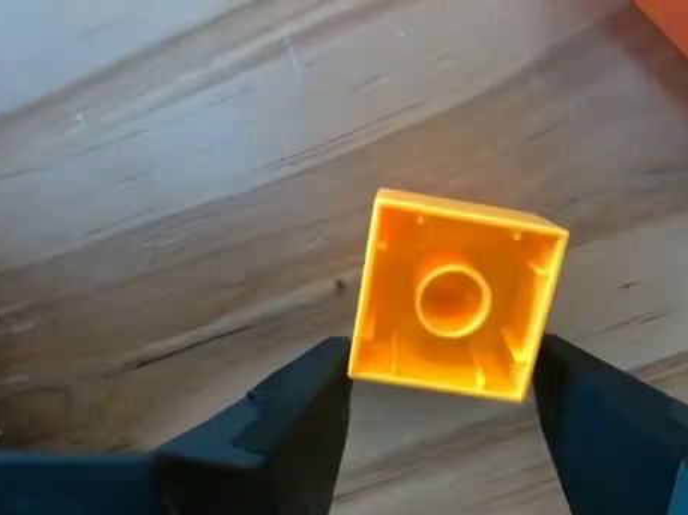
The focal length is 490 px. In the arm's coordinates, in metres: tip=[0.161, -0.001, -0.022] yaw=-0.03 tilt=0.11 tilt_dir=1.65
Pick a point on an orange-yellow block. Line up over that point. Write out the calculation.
Orange-yellow block: at (454, 301)
Spot straight below the gripper: (449, 359)
Offset right in the picture ≈ -0.001 m
Offset up in the picture ≈ 0.021 m
Picture right, in the arm's axes = (cos(yaw), sin(yaw)) = (cos(-0.03), sin(-0.03)) = (1.000, -0.030)
Picture up, in the arm's axes = (-sin(yaw), cos(yaw)) = (0.030, 1.000)
Move = offset right × picture right + offset up × picture up = -0.001 × (1.000, -0.030) + 0.021 × (0.030, 1.000) = (0.000, 0.021) m
Goal = tip + move = (0.161, -0.001) + (0.000, 0.021) = (0.161, 0.020) m
Length of the move = √(0.000² + 0.021²) = 0.021 m
Lined up to begin with (within 0.02 m)? 0.021 ≥ 0.02, so no
